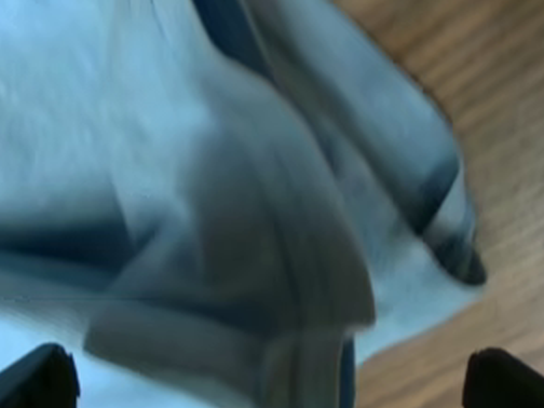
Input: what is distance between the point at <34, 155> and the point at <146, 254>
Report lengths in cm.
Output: ~4.0cm
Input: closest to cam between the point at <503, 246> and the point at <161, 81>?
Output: the point at <161, 81>
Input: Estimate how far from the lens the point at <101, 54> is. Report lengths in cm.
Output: ~13.6cm
